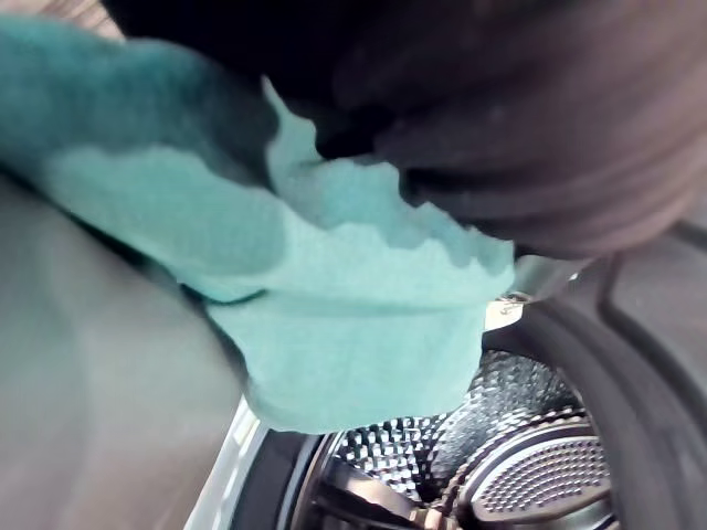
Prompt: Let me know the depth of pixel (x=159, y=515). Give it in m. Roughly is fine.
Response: ~0.10 metres

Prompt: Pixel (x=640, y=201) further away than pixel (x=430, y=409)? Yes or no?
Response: no

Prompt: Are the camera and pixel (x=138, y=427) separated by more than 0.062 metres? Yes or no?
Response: yes

